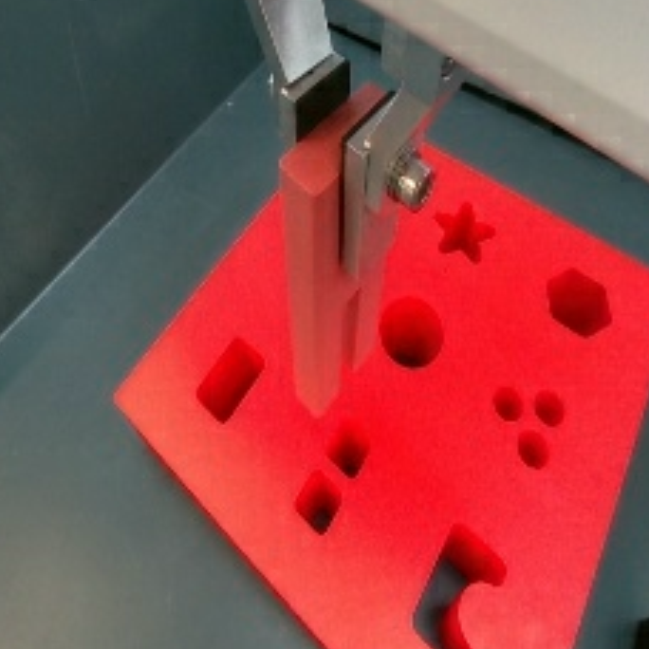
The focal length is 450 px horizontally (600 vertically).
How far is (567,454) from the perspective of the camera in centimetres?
21.4

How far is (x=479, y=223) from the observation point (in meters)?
0.278

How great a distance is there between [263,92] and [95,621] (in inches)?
13.85

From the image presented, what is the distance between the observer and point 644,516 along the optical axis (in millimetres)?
249

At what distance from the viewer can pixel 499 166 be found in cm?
36.7

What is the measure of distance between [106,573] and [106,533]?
17 mm

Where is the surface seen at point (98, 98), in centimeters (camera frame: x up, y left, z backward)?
(13.0, 17.3, -33.3)

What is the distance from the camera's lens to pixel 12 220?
0.309 m

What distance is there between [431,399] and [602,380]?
0.289ft

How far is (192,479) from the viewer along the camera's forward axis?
218 millimetres

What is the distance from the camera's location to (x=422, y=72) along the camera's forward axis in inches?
3.90

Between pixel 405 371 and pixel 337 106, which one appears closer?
pixel 337 106

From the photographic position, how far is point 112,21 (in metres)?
0.327

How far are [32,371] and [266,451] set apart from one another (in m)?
0.197

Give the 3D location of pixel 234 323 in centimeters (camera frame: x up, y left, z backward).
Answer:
(0.1, 5.2, -25.6)

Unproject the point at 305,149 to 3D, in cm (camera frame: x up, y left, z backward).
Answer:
(3.7, 0.5, -12.3)

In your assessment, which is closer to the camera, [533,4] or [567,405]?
[533,4]

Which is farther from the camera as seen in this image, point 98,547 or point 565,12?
point 98,547

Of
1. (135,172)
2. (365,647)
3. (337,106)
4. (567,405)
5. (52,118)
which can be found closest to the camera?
(337,106)

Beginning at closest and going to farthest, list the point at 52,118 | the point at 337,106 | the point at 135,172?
the point at 337,106 < the point at 52,118 < the point at 135,172

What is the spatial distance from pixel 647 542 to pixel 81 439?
0.338 m

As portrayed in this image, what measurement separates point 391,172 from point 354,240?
0.077 ft

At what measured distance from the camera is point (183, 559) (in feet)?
0.825
